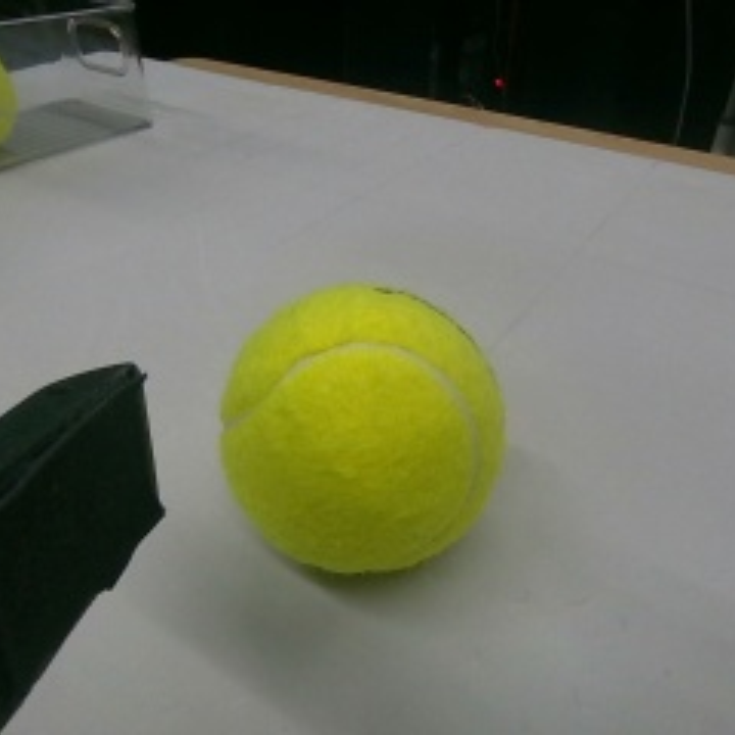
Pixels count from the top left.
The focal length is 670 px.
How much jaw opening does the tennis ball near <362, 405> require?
Something like 59 millimetres.

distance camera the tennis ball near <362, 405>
126 millimetres or so.

